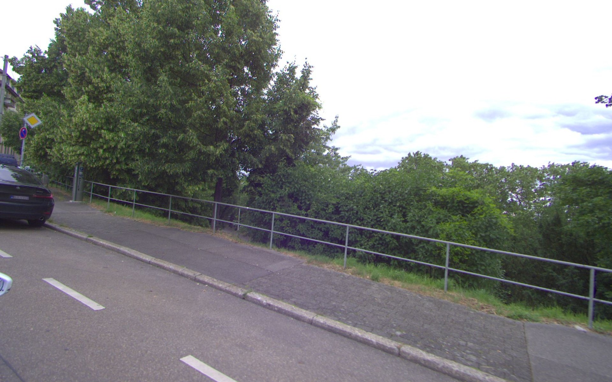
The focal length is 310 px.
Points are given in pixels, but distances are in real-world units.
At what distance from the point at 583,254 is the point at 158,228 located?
52.1 feet

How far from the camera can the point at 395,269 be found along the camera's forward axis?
28.7 ft

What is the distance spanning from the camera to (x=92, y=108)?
13182 millimetres

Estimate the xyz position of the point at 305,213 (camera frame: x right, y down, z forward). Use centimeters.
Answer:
(-5, 37, 880)

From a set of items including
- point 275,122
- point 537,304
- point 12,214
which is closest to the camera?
point 12,214

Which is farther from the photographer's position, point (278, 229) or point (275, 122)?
point (275, 122)

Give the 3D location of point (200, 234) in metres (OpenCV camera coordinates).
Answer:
(-2.98, 0.93, 8.73)

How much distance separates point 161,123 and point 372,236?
654cm

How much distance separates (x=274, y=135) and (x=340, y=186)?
2.68 metres

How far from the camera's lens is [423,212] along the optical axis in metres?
8.19

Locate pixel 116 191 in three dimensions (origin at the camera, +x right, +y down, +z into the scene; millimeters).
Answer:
(-8414, -347, 13891)

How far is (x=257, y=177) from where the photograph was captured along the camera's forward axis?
9.45m

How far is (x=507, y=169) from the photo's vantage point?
145 feet

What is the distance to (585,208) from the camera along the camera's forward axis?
9.21m

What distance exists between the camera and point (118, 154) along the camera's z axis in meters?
13.3

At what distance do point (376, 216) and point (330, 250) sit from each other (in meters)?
1.64

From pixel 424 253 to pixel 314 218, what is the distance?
2973 mm

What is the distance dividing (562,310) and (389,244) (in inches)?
420

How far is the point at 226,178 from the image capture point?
8.95 m

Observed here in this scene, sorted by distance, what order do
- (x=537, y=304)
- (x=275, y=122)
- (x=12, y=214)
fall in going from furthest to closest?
(x=537, y=304) → (x=275, y=122) → (x=12, y=214)

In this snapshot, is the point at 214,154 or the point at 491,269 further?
the point at 214,154

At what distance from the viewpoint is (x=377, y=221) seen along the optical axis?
914 centimetres

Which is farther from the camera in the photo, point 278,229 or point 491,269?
point 278,229
